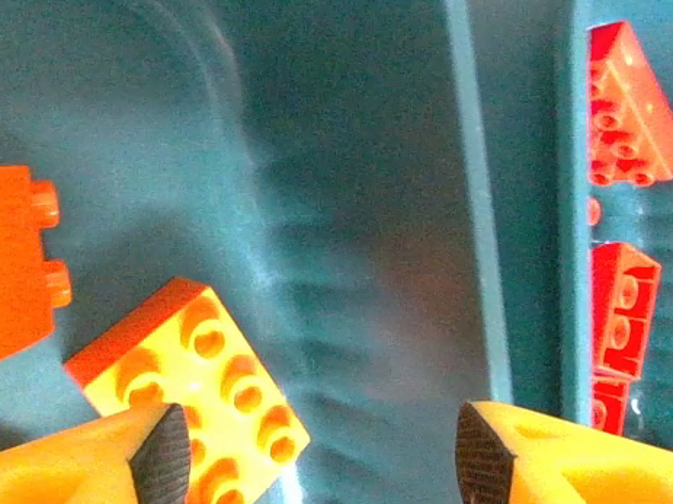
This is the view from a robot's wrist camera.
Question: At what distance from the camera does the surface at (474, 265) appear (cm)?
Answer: 10

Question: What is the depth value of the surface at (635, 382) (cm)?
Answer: 26

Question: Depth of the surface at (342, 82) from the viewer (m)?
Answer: 0.12

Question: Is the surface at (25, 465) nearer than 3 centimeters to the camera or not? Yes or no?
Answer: no

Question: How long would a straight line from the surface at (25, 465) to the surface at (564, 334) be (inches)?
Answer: 4

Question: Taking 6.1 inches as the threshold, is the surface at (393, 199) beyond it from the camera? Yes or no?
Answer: no

